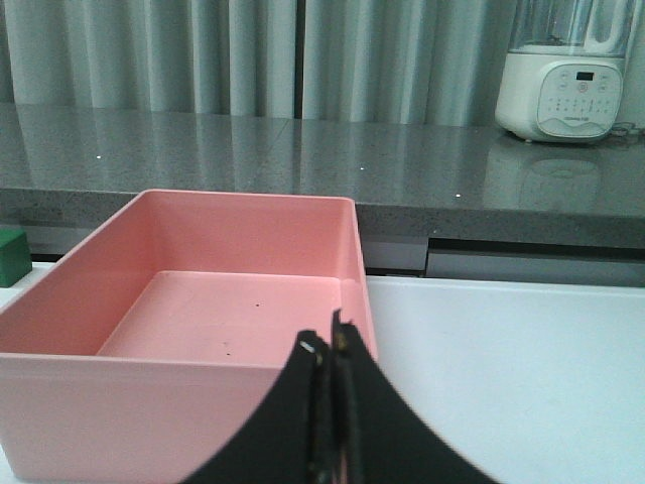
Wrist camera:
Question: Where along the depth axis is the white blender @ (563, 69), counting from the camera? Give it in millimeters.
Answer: Close to 893 millimeters.

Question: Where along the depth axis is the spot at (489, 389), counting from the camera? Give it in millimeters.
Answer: Close to 424 millimeters.

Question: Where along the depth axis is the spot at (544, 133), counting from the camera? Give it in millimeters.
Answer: Close to 936 millimeters.

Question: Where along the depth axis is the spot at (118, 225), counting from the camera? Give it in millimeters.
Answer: Close to 486 millimeters.

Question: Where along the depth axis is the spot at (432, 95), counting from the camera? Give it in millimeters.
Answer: Close to 1187 millimeters.

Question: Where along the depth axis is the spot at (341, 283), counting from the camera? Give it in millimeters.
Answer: Close to 578 millimeters.

